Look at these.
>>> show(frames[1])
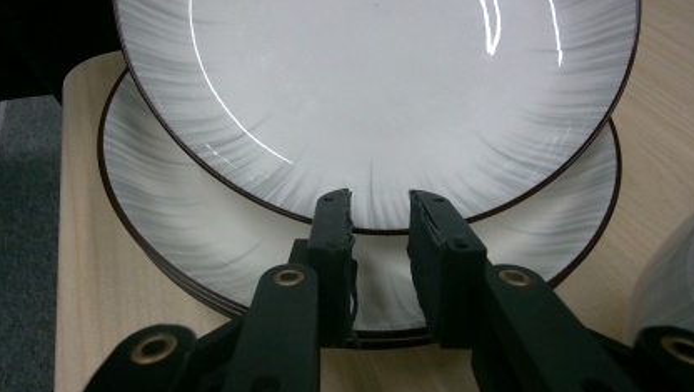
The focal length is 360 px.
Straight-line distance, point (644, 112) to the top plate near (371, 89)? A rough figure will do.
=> 160 millimeters
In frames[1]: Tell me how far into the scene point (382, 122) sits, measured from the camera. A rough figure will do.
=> 142 millimeters
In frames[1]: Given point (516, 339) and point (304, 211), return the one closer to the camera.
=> point (516, 339)
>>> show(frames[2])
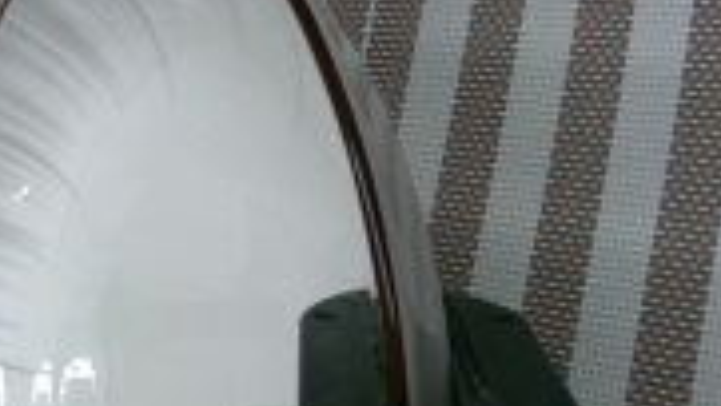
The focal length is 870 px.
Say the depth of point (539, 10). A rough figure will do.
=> 190 millimeters
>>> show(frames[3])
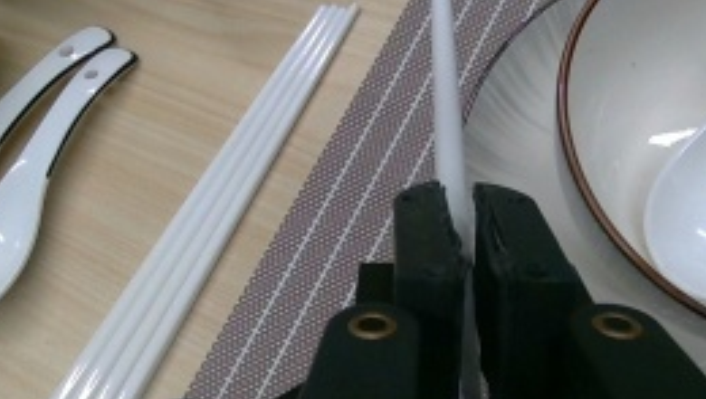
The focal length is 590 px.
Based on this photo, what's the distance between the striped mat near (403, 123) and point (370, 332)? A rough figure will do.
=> 169 millimeters
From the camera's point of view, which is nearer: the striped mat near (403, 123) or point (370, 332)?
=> point (370, 332)
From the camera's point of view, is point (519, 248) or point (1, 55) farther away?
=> point (1, 55)
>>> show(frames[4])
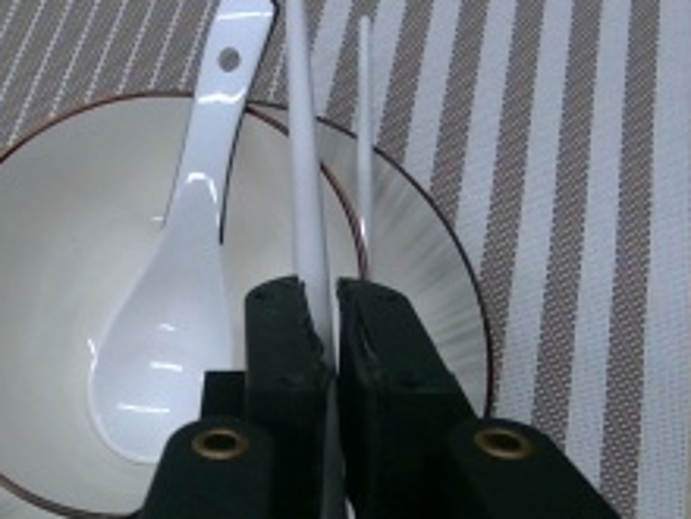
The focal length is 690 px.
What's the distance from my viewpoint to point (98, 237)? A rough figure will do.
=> 216 millimeters
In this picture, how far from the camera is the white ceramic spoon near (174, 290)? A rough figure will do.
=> 196 millimeters
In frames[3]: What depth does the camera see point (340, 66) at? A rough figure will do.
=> 247 millimeters
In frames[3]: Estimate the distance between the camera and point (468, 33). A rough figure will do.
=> 239 millimeters
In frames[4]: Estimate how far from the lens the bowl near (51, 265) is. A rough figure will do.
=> 206 millimeters
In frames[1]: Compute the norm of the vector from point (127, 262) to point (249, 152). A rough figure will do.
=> 64 millimeters
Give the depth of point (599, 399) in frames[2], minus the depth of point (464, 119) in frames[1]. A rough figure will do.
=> 28 millimeters
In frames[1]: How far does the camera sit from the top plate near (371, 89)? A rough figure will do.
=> 147 millimeters
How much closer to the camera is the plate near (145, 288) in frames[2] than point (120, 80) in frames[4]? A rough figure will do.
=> 100 millimeters
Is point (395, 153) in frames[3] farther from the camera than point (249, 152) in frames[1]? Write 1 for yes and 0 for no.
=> 1
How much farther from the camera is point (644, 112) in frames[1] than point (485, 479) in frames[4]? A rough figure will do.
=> 129 millimeters
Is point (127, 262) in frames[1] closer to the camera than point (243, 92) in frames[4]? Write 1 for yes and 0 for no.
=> 1
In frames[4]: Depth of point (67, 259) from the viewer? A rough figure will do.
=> 211 millimeters
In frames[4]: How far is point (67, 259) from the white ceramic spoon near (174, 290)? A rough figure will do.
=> 43 millimeters
